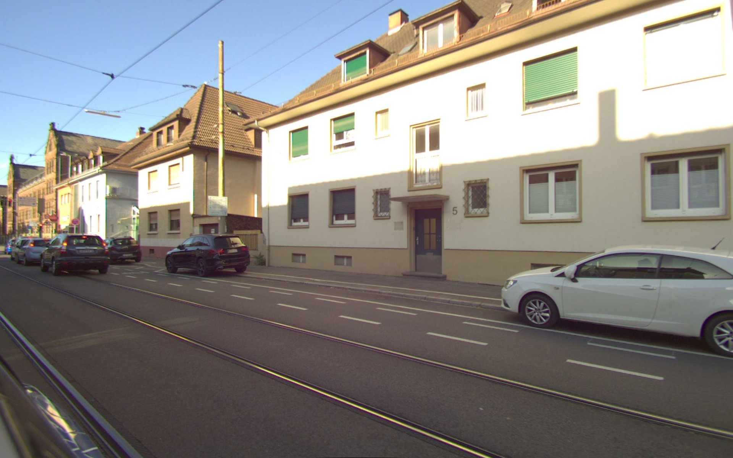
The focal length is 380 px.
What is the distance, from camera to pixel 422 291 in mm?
10559

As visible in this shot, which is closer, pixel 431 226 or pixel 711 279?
pixel 711 279

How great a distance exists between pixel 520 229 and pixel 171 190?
22.8m

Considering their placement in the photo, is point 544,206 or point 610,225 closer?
point 610,225

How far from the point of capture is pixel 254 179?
1052 inches

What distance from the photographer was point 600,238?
30.1ft

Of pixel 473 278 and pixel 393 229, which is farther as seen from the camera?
pixel 393 229

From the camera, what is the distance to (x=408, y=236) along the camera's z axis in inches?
507

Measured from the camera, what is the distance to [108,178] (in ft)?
116

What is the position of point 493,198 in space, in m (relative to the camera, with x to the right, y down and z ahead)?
(3.80, -0.82, 10.93)

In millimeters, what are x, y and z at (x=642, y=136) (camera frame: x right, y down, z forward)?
(6413, -2016, 8675)

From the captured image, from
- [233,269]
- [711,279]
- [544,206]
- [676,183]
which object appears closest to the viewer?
[711,279]

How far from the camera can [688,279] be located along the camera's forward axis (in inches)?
208

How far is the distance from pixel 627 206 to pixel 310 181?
11.2m

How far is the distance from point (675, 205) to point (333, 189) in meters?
10.6

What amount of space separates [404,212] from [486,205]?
9.20 feet

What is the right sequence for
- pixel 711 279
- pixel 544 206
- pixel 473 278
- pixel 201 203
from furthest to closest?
1. pixel 201 203
2. pixel 473 278
3. pixel 544 206
4. pixel 711 279

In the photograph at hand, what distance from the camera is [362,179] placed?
46.8 ft

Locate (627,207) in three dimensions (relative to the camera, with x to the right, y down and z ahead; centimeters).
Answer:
(620, -45, 884)

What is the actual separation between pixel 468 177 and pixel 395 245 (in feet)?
11.1

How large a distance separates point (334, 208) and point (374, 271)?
3213mm

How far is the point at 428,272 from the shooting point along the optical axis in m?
12.6

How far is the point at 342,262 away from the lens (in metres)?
15.1
